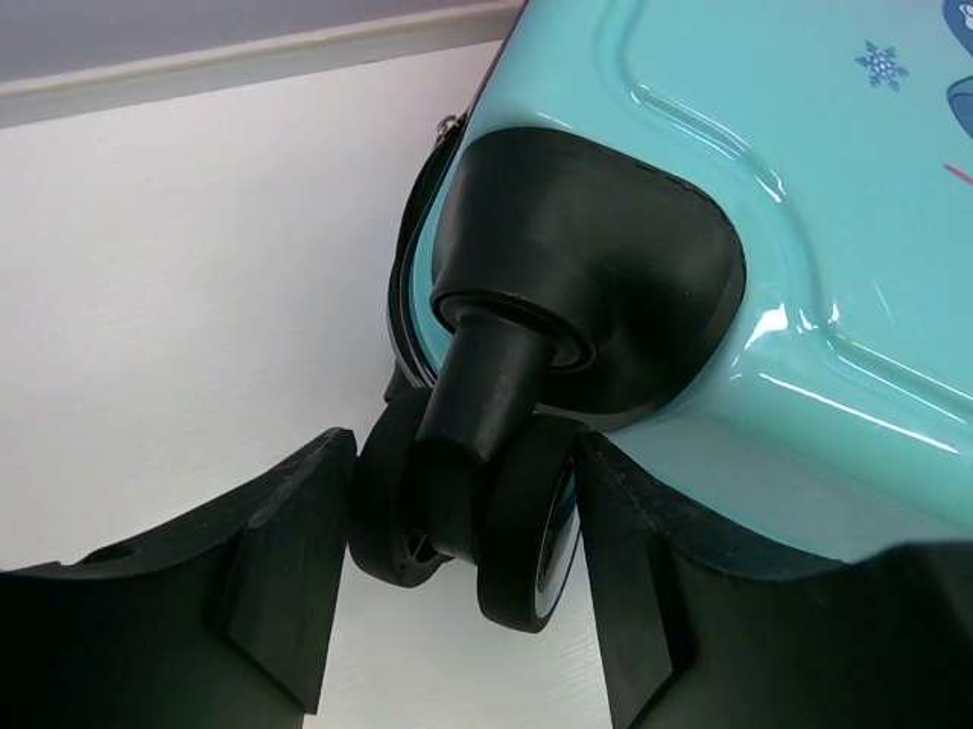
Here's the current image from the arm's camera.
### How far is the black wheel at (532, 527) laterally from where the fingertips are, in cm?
Right 1.5 cm.

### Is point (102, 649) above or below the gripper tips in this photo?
Below.

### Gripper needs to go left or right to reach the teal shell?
Right.

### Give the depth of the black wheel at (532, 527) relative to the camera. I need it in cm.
12.9 cm.

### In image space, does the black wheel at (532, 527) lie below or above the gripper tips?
Below.

